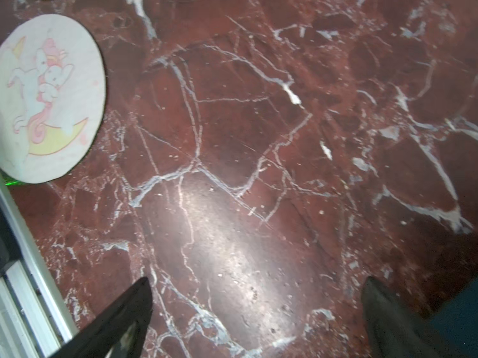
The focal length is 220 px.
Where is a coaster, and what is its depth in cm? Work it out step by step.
Position in the image: (44, 89)
Edge pixels: (29, 182), (58, 15)
Size in pixels = sqrt((58 - 29)^2 + (182 - 15)^2) = 169 px
Actual size: about 18.1 cm
Depth = focal length * actual size / size in pixels = 220 * 18.1 / 169 = 23.6 cm
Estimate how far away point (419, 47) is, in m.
0.168
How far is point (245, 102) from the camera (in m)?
0.196
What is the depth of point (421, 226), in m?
0.162
